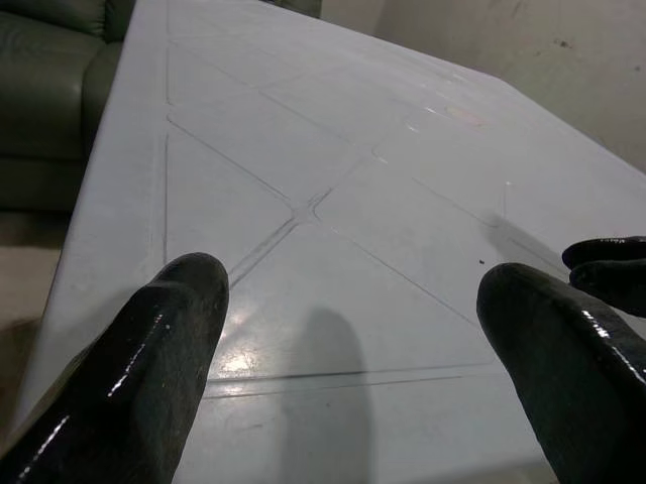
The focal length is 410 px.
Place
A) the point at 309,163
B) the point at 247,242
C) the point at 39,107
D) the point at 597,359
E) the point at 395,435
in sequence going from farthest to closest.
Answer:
the point at 39,107, the point at 309,163, the point at 247,242, the point at 395,435, the point at 597,359

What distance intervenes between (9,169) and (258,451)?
1036mm

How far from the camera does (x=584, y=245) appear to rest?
21.3 cm

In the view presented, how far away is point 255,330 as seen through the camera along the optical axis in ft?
0.455

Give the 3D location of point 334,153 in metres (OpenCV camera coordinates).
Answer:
(0.005, -0.060, 0.282)

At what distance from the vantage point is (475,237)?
0.832 feet

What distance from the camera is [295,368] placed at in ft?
0.433

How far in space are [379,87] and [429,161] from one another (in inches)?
7.53

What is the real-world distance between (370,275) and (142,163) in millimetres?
121

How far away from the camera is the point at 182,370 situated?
0.073 metres

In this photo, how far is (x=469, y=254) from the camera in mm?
233

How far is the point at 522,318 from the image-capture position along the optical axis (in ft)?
0.277

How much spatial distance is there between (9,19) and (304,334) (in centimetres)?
123.0

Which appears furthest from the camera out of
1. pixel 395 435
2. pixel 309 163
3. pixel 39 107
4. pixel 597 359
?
pixel 39 107

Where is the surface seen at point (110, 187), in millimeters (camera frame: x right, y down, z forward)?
(-93, -23, 174)

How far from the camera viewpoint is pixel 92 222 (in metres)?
0.154

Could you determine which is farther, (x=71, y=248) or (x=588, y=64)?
(x=588, y=64)

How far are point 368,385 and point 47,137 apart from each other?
3.152 ft

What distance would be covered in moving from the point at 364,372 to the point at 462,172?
0.246 metres

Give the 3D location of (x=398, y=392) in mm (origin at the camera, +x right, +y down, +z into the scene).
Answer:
(24, 51, 138)

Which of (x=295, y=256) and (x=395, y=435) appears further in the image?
(x=295, y=256)

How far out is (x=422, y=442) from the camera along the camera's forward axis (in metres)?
0.126

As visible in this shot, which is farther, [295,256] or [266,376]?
[295,256]
